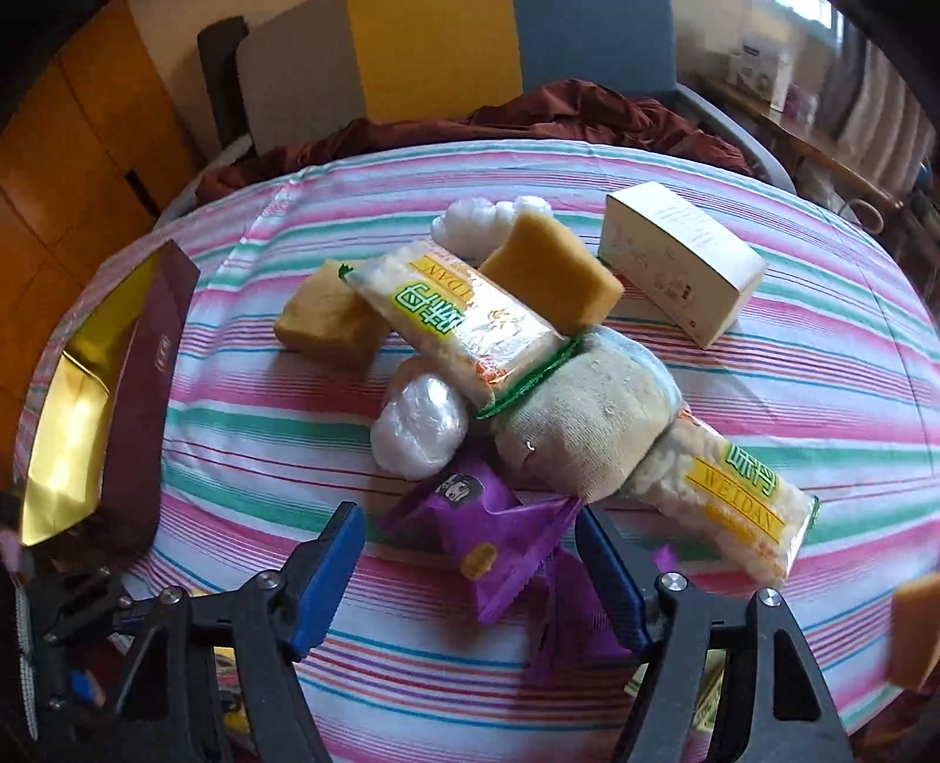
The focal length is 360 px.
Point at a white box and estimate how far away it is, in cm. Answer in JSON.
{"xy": [700, 274], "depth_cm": 15.0}
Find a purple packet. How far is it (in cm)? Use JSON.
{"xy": [497, 539], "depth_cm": 11.7}
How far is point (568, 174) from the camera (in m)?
0.265
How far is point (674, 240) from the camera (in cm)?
15.2
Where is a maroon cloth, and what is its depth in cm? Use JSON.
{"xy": [573, 110], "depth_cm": 36.7}
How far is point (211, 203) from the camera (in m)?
0.383
